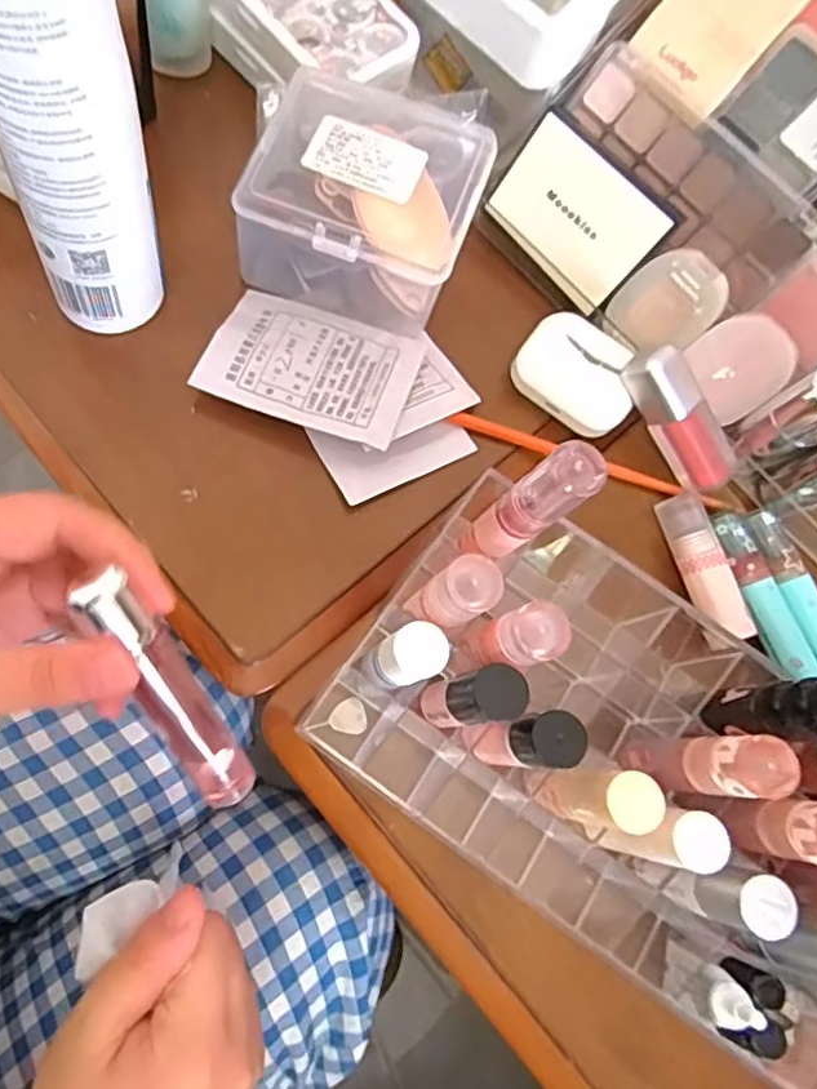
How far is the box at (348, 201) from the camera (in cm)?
34.5
